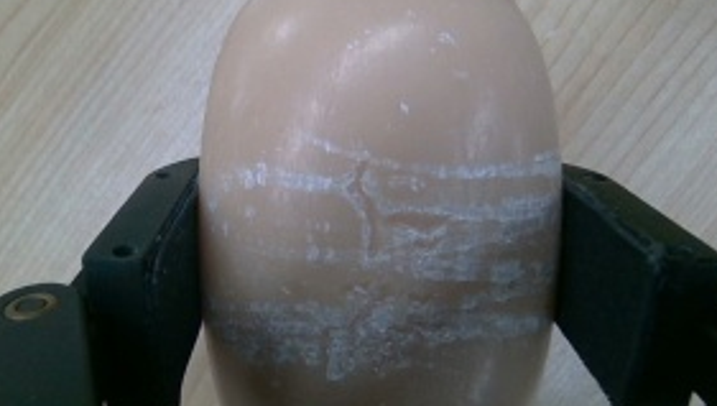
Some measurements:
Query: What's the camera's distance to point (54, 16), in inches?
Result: That's 5.9in.
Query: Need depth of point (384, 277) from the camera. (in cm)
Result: Estimated at 7.3cm.
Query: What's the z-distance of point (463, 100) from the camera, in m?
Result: Roughly 0.071m.
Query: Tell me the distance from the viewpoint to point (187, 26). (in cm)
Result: Roughly 15.1cm from the viewpoint.
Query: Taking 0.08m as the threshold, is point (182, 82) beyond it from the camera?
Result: yes
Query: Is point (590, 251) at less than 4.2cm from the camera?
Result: no
